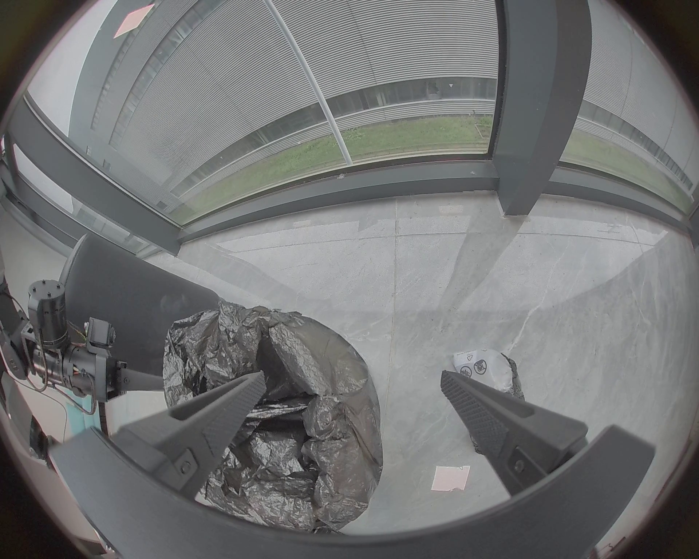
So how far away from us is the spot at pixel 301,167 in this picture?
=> 49.4 cm.
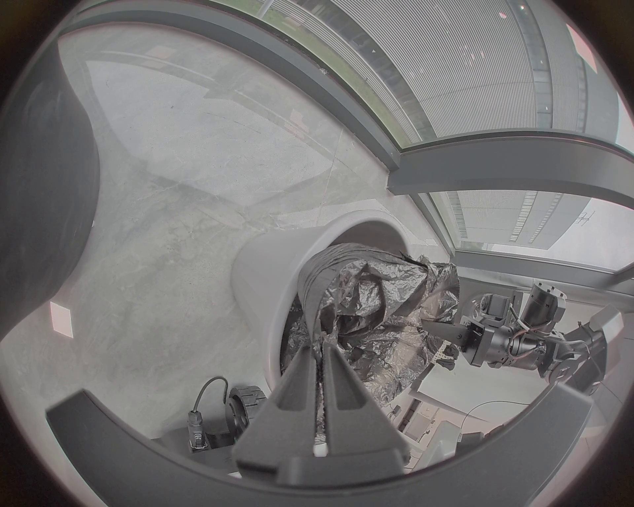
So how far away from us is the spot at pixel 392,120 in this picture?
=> 43.0 cm.
